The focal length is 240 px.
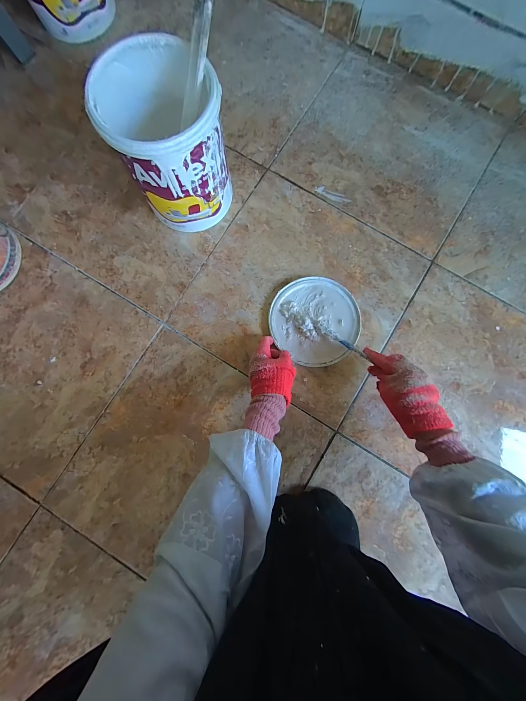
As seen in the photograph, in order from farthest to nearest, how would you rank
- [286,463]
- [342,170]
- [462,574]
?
[342,170] → [286,463] → [462,574]

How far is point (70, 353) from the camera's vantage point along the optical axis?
0.483 meters

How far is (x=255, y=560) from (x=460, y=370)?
49.1 centimetres

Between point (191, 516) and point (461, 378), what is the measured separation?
1.722 feet

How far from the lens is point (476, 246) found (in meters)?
0.504

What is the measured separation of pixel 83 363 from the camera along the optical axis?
1.577ft

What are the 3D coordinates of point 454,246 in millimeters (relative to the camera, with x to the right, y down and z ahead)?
(400, -216, 506)

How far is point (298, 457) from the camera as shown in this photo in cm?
46.0

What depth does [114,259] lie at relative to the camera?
1.665 ft

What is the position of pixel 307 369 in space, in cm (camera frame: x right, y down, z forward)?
(8.9, 3.7, 48.1)

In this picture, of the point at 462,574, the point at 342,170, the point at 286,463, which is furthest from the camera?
the point at 342,170

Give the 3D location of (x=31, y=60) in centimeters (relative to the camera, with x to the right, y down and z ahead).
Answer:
(-53.4, -67.1, 56.1)

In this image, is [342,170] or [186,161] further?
[342,170]

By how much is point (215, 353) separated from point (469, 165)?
0.676 meters

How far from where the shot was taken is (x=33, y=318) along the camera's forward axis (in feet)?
1.623

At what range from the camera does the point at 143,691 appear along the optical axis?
5.86 inches

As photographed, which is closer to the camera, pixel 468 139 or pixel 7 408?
pixel 7 408

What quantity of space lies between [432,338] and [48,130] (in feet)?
3.105

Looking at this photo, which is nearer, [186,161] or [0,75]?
[186,161]

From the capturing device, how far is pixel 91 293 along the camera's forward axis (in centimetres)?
49.9

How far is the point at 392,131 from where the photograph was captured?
1.754ft

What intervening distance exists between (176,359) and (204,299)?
0.134 metres

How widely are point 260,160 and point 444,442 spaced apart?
63.1 cm
